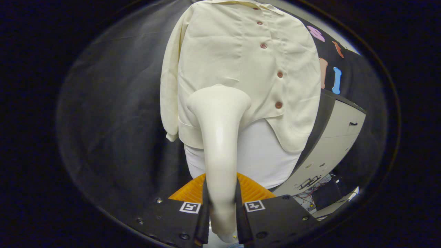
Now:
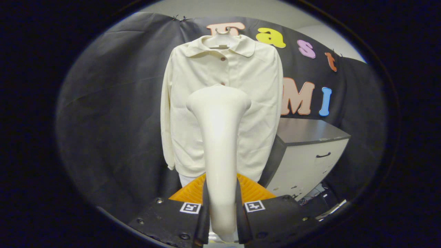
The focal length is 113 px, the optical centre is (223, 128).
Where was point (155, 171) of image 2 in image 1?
[149, 148]
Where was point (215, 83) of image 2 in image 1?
[250, 19]
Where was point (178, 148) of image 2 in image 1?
[190, 94]
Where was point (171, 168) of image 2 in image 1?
[171, 138]
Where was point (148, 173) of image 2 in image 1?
[138, 150]
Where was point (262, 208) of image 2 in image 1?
on the gripper
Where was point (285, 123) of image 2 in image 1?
hidden
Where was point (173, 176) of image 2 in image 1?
[174, 155]
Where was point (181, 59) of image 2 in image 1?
[205, 5]
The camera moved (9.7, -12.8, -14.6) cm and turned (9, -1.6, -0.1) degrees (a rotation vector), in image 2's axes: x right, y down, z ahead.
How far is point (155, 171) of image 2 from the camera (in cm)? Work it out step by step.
Same point in image 1: (149, 148)
Lens distortion: too large to triangulate
Estimated depth ≈ 49.5 cm
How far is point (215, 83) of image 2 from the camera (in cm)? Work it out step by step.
Same point in image 1: (250, 19)
Lens distortion: too large to triangulate
Estimated depth ≈ 31.8 cm
